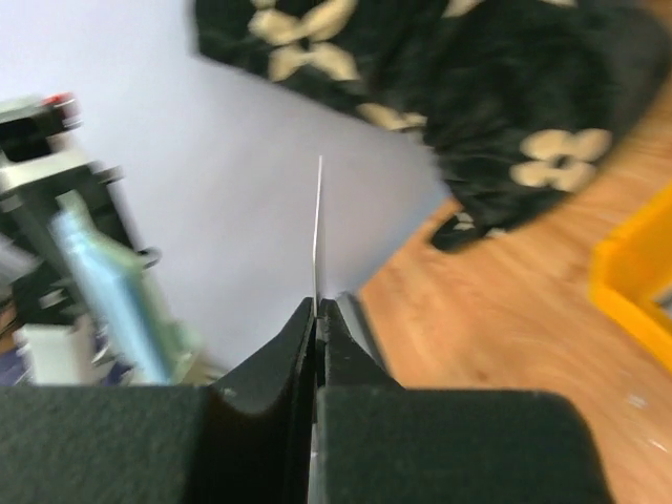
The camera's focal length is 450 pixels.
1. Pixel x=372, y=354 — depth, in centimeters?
That's 74.1 cm.
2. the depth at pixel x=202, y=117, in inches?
Its depth is about 28.2 in.
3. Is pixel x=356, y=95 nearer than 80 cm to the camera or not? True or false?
true
